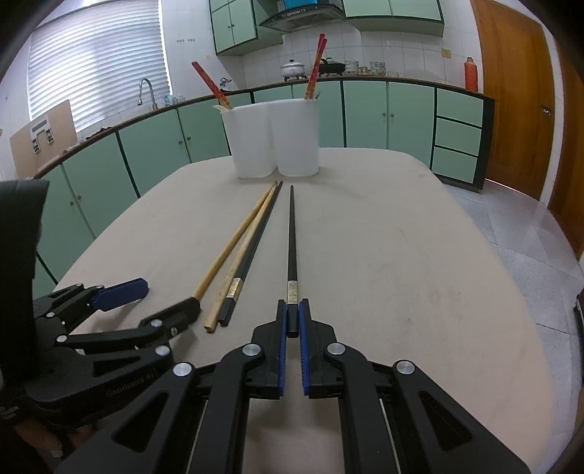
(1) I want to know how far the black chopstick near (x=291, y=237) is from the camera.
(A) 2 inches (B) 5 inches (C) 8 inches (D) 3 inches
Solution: (C) 8 inches
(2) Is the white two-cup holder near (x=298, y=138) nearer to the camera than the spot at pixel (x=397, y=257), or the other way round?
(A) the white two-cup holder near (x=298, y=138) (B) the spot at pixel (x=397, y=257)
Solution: (B) the spot at pixel (x=397, y=257)
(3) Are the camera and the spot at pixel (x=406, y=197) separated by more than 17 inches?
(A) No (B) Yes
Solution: (A) No
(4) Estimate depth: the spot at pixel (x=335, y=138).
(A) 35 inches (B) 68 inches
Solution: (B) 68 inches
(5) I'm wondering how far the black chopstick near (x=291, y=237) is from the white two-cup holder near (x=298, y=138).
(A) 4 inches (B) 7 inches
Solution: (B) 7 inches
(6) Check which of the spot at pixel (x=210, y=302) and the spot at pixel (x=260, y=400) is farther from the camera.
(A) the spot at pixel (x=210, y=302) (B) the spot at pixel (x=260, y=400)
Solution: (A) the spot at pixel (x=210, y=302)
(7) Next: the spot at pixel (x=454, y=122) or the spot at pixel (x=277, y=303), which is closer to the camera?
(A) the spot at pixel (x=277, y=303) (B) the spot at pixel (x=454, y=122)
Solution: (A) the spot at pixel (x=277, y=303)
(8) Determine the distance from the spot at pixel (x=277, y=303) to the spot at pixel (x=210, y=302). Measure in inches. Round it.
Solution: 2 inches
